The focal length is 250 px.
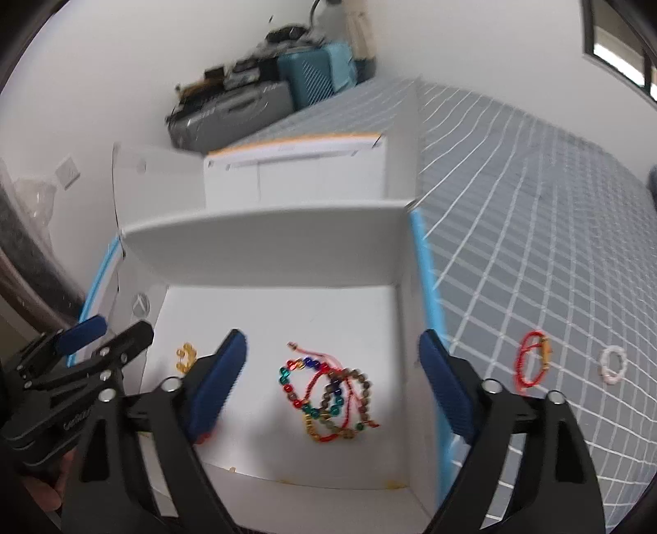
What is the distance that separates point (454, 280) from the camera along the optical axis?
29.1 centimetres

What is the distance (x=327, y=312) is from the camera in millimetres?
275

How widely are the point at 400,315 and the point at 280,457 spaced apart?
0.194m

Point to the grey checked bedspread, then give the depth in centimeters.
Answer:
[534,206], 39.3 centimeters

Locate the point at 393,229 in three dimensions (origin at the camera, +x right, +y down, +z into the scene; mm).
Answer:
(50, -33, 215)

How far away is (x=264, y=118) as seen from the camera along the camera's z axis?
76.8 cm

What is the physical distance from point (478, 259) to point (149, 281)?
457 millimetres

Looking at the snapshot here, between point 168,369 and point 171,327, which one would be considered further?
point 171,327

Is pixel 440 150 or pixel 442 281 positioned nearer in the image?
pixel 442 281

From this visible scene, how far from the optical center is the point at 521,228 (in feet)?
1.152

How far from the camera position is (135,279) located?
0.250 metres

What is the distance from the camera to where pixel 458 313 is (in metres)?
0.261

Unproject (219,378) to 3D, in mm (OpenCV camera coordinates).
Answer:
(-42, 40, 79)

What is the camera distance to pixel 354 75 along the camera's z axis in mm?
930

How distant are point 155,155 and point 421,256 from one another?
382 mm

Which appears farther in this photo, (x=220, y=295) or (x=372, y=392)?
(x=220, y=295)

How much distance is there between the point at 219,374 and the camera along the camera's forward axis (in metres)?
0.079

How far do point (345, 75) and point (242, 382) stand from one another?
3.906ft
